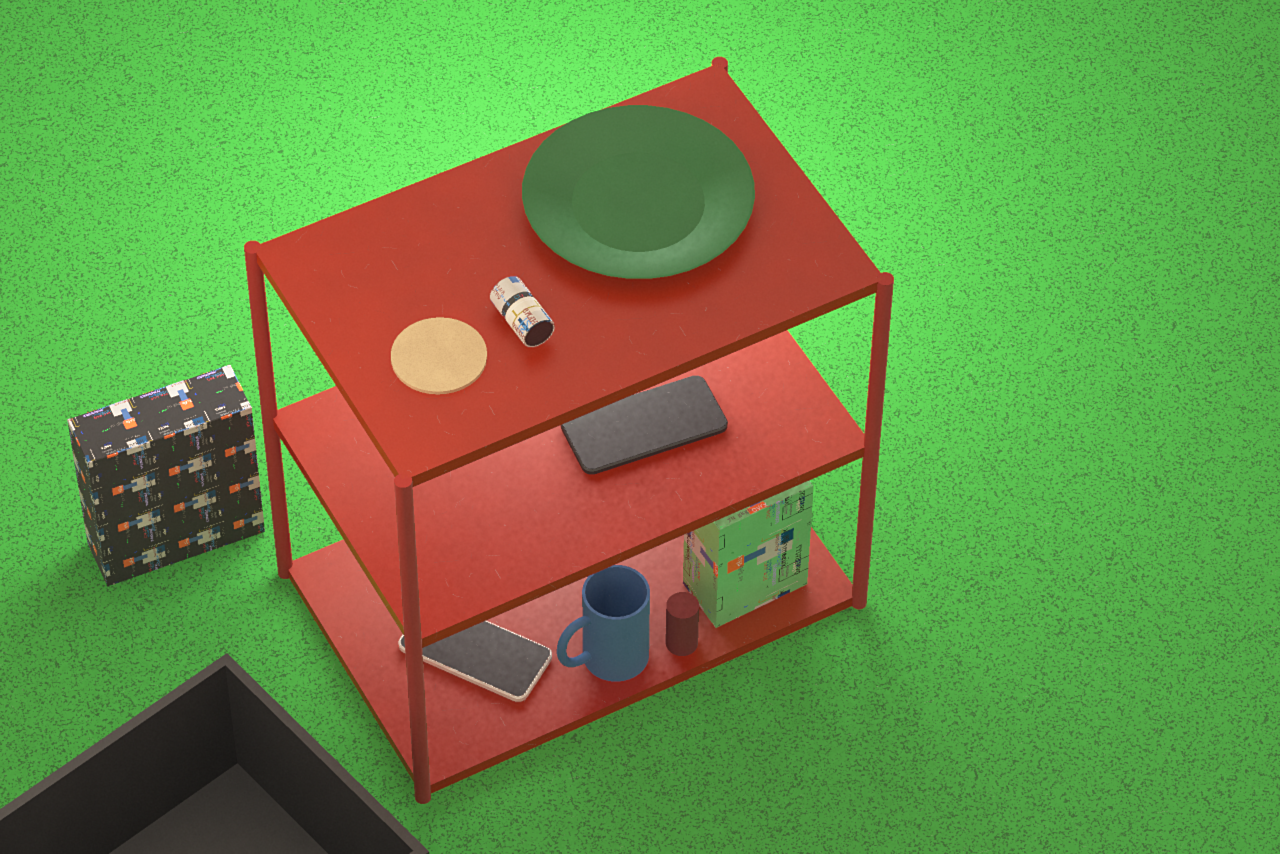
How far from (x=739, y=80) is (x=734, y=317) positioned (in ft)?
3.040

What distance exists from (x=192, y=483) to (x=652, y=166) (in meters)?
0.607

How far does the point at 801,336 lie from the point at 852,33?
455 millimetres

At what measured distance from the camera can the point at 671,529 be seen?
12.780 ft

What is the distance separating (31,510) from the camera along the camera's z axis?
4232mm

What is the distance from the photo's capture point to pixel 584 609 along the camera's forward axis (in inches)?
158.44

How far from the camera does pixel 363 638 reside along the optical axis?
4.115 m

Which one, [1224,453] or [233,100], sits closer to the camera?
[1224,453]

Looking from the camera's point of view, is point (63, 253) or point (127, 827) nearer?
point (127, 827)

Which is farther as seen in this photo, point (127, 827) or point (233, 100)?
point (233, 100)

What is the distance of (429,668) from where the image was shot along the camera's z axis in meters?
4.092

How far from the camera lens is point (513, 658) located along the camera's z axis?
409.1 cm

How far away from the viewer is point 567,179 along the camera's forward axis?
3.834 m

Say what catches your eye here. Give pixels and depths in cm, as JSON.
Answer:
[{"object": "coaster", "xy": [438, 355], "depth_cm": 370.4}]

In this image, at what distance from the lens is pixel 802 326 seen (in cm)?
439.4

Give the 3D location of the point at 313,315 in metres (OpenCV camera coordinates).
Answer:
(-0.298, -0.102, 3.738)

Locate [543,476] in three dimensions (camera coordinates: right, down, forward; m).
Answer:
(-0.093, 0.048, 3.934)

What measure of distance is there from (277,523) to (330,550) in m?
0.095
